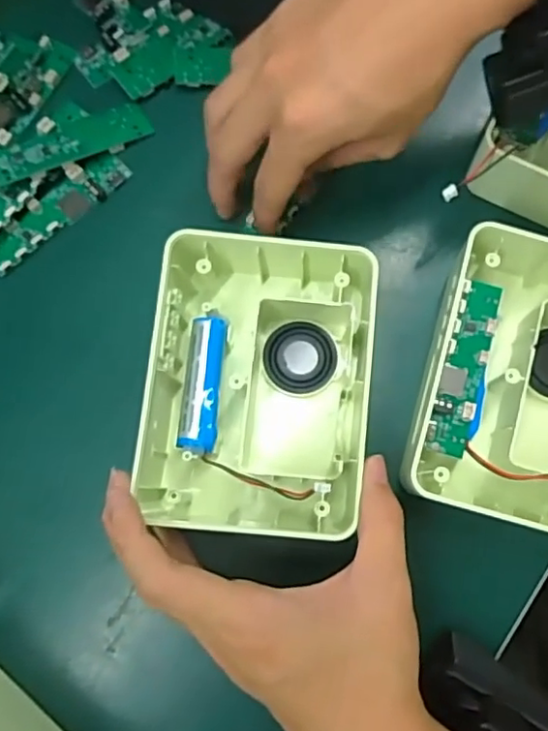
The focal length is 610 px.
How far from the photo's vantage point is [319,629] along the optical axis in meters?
0.246

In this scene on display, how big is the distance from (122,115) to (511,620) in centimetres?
35.3

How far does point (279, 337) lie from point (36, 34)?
0.759ft

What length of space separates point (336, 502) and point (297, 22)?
23.3 centimetres

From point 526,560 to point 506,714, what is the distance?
0.258 ft

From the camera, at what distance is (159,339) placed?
1.002ft

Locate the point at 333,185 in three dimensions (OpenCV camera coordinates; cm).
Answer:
(3.5, -10.4, 35.4)

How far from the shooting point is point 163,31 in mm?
375

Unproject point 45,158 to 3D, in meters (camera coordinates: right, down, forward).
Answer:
(-0.123, -0.113, 0.351)

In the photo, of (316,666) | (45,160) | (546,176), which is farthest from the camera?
(45,160)

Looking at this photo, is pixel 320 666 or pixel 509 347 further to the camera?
pixel 509 347

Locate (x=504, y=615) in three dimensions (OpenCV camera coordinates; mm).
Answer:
(121, 131, 306)

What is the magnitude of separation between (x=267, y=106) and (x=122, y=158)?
121mm

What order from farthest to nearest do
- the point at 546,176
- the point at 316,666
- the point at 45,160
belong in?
the point at 45,160, the point at 546,176, the point at 316,666

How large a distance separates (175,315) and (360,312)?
0.100 m

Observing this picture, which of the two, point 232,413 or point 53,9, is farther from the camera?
point 53,9

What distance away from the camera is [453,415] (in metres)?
0.301

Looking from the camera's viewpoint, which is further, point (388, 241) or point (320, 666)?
point (388, 241)

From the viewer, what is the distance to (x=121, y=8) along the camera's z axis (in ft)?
1.248

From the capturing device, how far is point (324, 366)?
0.330 meters

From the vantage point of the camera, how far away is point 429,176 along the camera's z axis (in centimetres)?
35.2

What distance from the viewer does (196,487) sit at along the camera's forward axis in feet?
1.076

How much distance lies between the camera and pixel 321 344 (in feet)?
1.094
